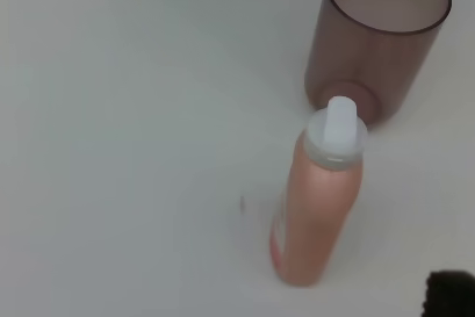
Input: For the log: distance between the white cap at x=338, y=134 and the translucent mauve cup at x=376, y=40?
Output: 8.8 cm.
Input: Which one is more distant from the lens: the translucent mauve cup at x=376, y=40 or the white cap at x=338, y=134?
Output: The translucent mauve cup.
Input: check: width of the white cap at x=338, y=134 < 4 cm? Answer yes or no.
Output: Yes.
